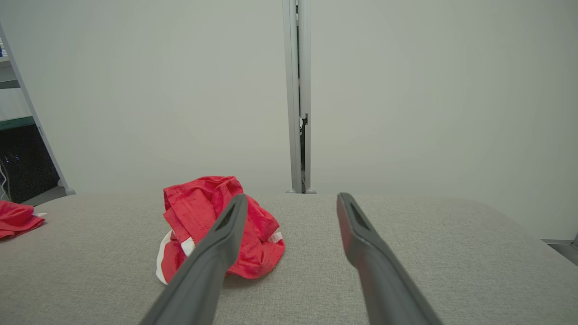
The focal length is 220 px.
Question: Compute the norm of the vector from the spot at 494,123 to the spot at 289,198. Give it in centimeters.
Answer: 65.1

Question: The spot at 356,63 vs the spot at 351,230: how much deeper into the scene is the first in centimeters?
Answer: 54.5

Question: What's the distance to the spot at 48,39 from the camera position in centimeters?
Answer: 69.4

